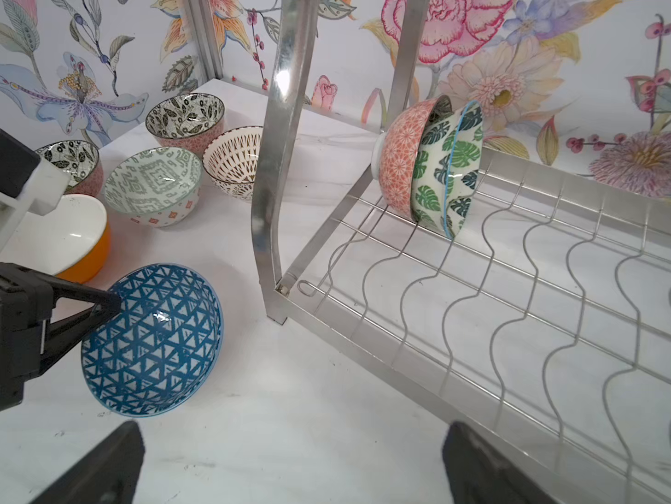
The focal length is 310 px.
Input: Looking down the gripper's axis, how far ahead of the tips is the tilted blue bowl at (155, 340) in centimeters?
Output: 16.4 centimetres
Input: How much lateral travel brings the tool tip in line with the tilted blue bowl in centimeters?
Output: left by 12.2 centimetres
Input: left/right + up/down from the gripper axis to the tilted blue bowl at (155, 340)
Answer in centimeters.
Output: left by 12.2 centimetres; down by 10.2 centimetres
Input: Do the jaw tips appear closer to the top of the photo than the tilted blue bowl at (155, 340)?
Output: no
